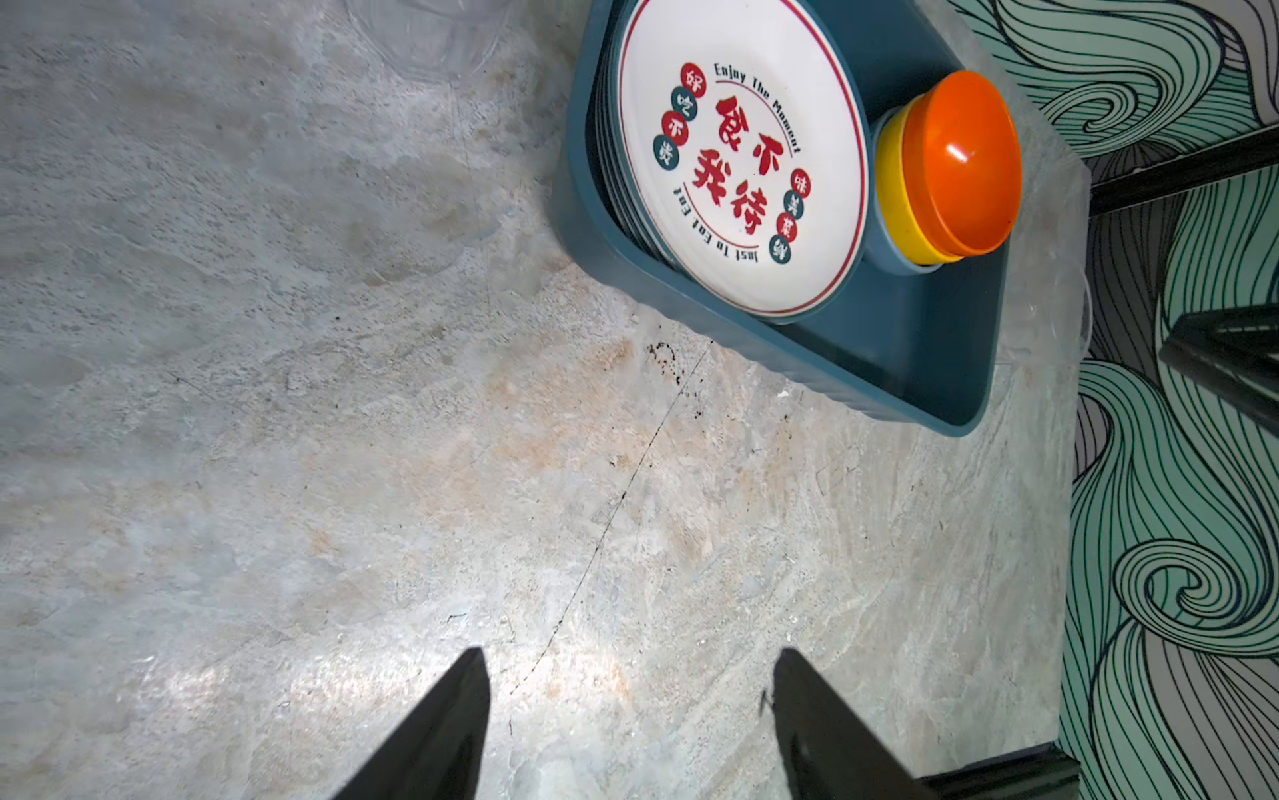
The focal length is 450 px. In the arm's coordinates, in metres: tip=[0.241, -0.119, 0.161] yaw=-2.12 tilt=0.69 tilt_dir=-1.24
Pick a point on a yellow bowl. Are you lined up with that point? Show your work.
Yellow bowl: at (893, 187)
Going straight down, the gripper lands at: (485, 531)
Error right in the image ~ 0.252 m
Error up in the image ~ 0.201 m
Image right, in the arm's axes = (cos(yaw), sin(yaw)) = (cos(-2.12), sin(-2.12)) = (-0.522, -0.853)
Image up, in the arm's axes = (-sin(yaw), cos(yaw)) = (0.853, -0.522)
Move = error right * image right + error up * image up = 0.252 * (-0.522, -0.853) + 0.201 * (0.853, -0.522) = (0.040, -0.320) m
Goal = tip + move = (0.241, -0.119) + (0.040, -0.320) = (0.281, -0.439) m
Distance to move = sqrt(0.040**2 + (-0.320)**2) = 0.322 m
Lined up (within 0.02 m)? 0.322 >= 0.02, so no
